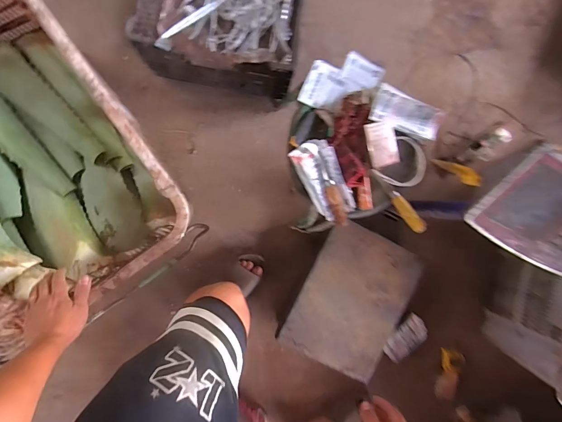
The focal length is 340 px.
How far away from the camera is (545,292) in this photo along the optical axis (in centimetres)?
88.9

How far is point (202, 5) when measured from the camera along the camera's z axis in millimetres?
961

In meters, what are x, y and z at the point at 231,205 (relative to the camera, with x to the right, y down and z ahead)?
(-0.153, -0.016, 1.058)

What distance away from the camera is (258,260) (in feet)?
3.36

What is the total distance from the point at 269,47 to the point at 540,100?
896 millimetres

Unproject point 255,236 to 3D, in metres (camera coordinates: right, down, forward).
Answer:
(-0.078, 0.080, 1.054)

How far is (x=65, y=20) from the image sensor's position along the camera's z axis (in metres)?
0.97

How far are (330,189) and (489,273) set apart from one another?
70.2cm

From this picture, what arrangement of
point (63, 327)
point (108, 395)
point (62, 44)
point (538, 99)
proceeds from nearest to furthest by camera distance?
point (108, 395), point (63, 327), point (62, 44), point (538, 99)

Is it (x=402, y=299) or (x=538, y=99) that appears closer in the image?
(x=402, y=299)

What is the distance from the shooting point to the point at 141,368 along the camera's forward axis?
0.49 m

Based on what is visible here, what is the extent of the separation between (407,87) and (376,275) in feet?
1.97

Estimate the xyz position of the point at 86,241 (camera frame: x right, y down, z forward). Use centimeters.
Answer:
(-42.9, 6.7, 74.8)

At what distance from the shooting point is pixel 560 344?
2.721ft

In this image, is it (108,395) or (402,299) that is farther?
(402,299)

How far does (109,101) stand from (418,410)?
1325 millimetres

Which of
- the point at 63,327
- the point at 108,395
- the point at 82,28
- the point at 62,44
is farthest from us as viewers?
the point at 82,28

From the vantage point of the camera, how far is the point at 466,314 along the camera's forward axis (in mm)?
1217

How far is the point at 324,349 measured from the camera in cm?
98.0

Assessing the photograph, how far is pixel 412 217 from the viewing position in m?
0.69

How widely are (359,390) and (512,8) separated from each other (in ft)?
4.35

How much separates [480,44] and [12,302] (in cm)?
150.1

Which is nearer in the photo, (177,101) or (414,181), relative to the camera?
(414,181)
